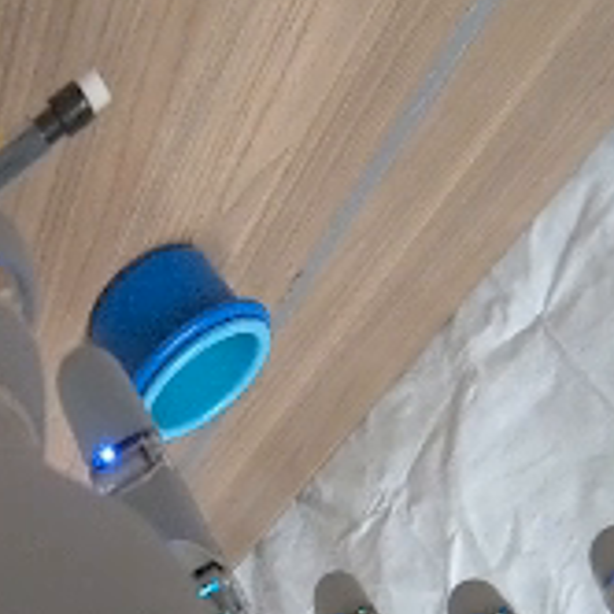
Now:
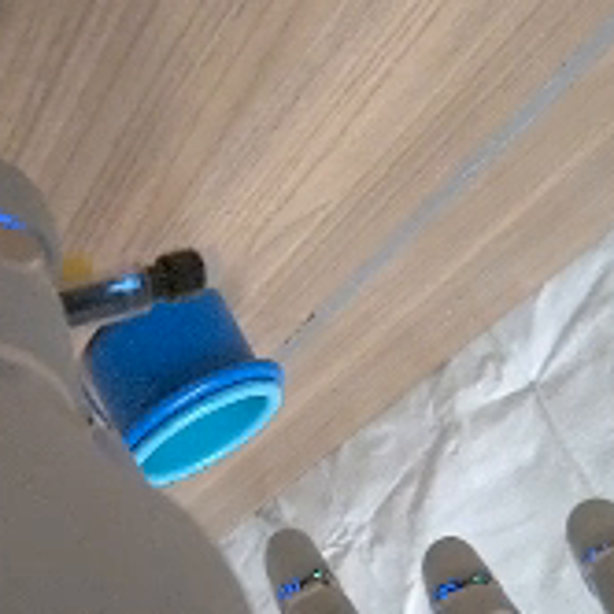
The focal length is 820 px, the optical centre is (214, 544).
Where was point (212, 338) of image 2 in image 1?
[198, 282]
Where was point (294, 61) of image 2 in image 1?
[218, 15]
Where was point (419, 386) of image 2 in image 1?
[433, 342]
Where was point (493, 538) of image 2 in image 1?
[522, 475]
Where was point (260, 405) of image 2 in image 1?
[251, 343]
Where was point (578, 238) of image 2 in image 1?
[557, 165]
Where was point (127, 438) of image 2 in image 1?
[132, 388]
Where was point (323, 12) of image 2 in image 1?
out of view
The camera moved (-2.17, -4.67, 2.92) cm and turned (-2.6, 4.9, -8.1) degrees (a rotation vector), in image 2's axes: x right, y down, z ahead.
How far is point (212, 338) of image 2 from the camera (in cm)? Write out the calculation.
Match in image 1: (198, 282)
Lens distortion: small, but non-square pixels can throw off triangulation
Depth ≈ 32.0 cm
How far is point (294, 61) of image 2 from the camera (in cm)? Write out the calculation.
Match in image 1: (218, 15)
Lens distortion: small, but non-square pixels can throw off triangulation
Depth ≈ 24.5 cm
